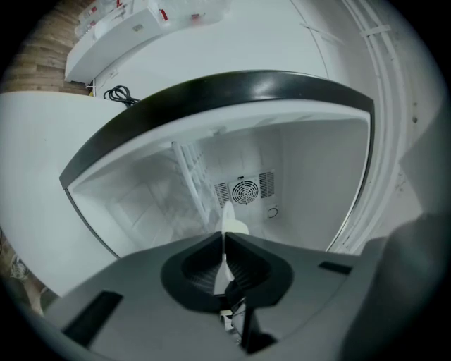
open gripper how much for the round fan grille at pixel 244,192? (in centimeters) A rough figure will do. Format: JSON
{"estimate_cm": 8}
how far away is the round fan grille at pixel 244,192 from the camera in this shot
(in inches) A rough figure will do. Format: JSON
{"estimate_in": 12}
